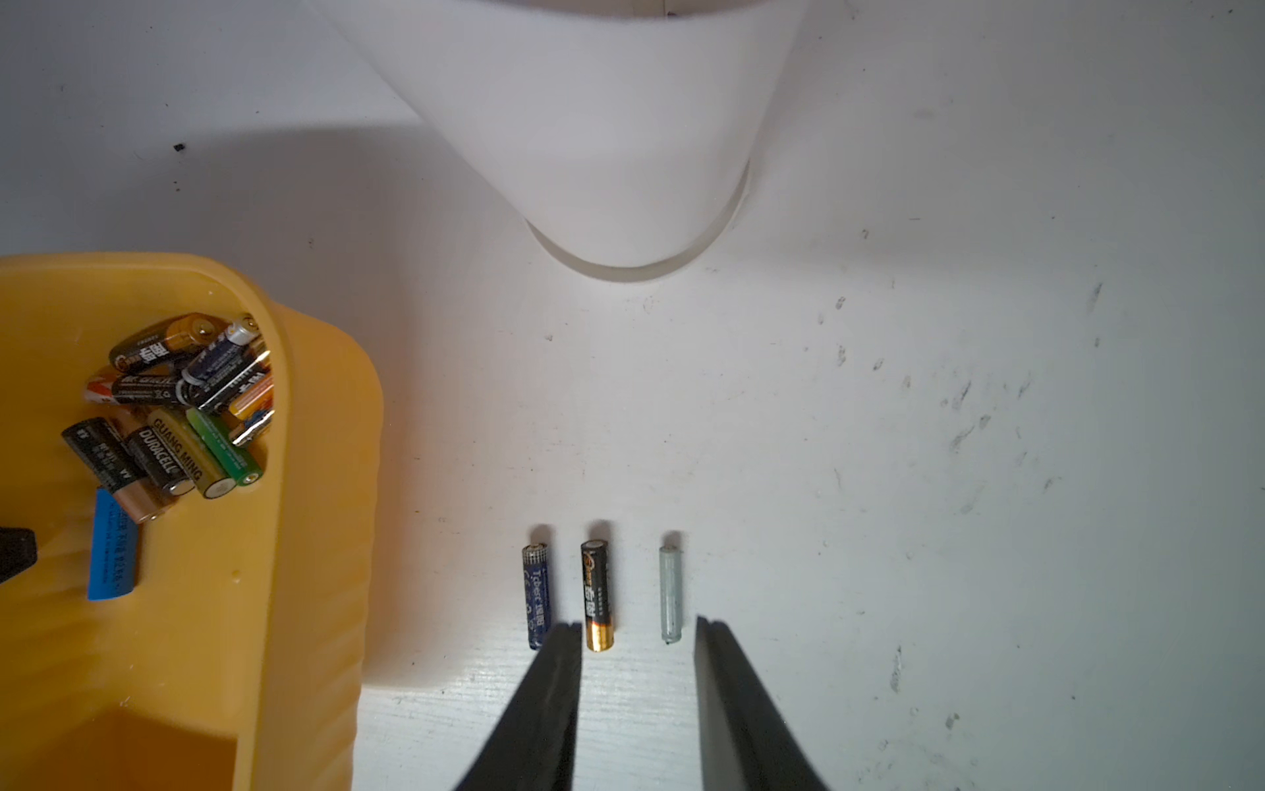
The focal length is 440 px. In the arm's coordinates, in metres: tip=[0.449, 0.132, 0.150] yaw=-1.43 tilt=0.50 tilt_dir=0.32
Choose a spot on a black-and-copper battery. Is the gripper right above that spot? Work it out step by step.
Black-and-copper battery: at (595, 561)
Spot straight below the gripper: (660, 506)
Error right in the image ≈ -0.032 m
Error up in the image ≈ -0.025 m
Image right, in the arm's axes = (cos(yaw), sin(yaw)) = (cos(-1.43), sin(-1.43)) = (0.140, -0.990)
Image up, in the arm's axes = (-sin(yaw), cos(yaw)) = (0.990, 0.140)
Move = error right × image right + error up × image up = -0.032 × (0.140, -0.990) + (-0.025) × (0.990, 0.140) = (-0.029, 0.028) m
Target = tip + move = (0.449, 0.132) + (-0.029, 0.028) = (0.420, 0.160) m
Length of the move = √((-0.029)² + 0.028²) = 0.040 m
Lined up (within 0.02 m)? 0.040 ≥ 0.02, so no
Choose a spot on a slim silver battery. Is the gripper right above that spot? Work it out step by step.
Slim silver battery: at (669, 556)
Spot straight below the gripper: (660, 506)
Error right in the image ≈ 0.006 m
Error up in the image ≈ -0.022 m
Image right, in the arm's axes = (cos(yaw), sin(yaw)) = (cos(-1.43), sin(-1.43)) = (0.140, -0.990)
Image up, in the arm's axes = (-sin(yaw), cos(yaw)) = (0.990, 0.140)
Move = error right × image right + error up × image up = 0.006 × (0.140, -0.990) + (-0.022) × (0.990, 0.140) = (-0.021, -0.009) m
Target = tip + move = (0.449, 0.132) + (-0.021, -0.009) = (0.428, 0.123) m
Length of the move = √((-0.021)² + (-0.009)²) = 0.023 m
Lined up (within 0.02 m)? 0.023 ≥ 0.02, so no
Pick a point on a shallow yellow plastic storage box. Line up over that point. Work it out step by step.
Shallow yellow plastic storage box: at (191, 685)
Spot straight below the gripper: (660, 506)
Error right in the image ≈ -0.261 m
Error up in the image ≈ -0.098 m
Image right, in the arm's axes = (cos(yaw), sin(yaw)) = (cos(-1.43), sin(-1.43)) = (0.140, -0.990)
Image up, in the arm's axes = (-sin(yaw), cos(yaw)) = (0.990, 0.140)
Move = error right × image right + error up × image up = -0.261 × (0.140, -0.990) + (-0.098) × (0.990, 0.140) = (-0.134, 0.245) m
Target = tip + move = (0.449, 0.132) + (-0.134, 0.245) = (0.315, 0.377) m
Length of the move = √((-0.134)² + 0.245²) = 0.279 m
Lined up to begin with (within 0.02 m)? 0.279 ≥ 0.02, so no
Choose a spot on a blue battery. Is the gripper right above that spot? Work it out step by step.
Blue battery: at (112, 575)
Spot straight below the gripper: (660, 506)
Error right in the image ≈ -0.290 m
Error up in the image ≈ -0.037 m
Image right, in the arm's axes = (cos(yaw), sin(yaw)) = (cos(-1.43), sin(-1.43)) = (0.140, -0.990)
Image up, in the arm's axes = (-sin(yaw), cos(yaw)) = (0.990, 0.140)
Move = error right × image right + error up × image up = -0.290 × (0.140, -0.990) + (-0.037) × (0.990, 0.140) = (-0.077, 0.282) m
Target = tip + move = (0.449, 0.132) + (-0.077, 0.282) = (0.372, 0.414) m
Length of the move = √((-0.077)² + 0.282²) = 0.292 m
Lined up (within 0.02 m)? 0.292 ≥ 0.02, so no
